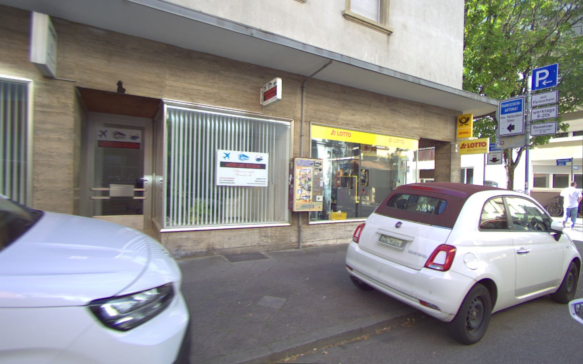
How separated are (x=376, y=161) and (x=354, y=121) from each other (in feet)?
4.93

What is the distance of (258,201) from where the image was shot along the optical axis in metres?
7.10

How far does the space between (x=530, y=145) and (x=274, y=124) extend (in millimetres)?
17917

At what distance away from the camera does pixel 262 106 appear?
5.75m

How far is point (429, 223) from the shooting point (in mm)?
3129

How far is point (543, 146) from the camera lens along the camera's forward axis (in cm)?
1699

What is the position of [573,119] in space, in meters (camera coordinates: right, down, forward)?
(14.92, -3.32, 15.94)

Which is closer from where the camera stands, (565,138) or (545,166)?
(565,138)

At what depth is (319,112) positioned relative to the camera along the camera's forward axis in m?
6.46

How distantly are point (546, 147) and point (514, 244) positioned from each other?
1824 cm

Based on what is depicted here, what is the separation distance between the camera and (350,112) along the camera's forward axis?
6.96 metres

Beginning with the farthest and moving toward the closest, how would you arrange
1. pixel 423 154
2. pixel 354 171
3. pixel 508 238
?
pixel 423 154 → pixel 354 171 → pixel 508 238

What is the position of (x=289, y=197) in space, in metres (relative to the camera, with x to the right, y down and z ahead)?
(-0.08, 0.25, 5.91)

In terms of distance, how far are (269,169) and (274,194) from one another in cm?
64

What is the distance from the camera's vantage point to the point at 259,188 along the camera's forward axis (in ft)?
23.3

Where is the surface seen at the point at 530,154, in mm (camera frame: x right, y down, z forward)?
(13831, -1667, 17485)

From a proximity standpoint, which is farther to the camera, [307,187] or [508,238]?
[307,187]

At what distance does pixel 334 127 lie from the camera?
6746 millimetres

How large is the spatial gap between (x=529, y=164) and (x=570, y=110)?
3286 mm

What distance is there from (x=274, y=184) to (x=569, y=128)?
18.1 meters

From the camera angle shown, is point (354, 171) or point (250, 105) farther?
point (354, 171)

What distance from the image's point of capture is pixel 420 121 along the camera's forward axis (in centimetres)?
818

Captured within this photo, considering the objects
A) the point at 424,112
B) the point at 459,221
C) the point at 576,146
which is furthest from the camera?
the point at 576,146
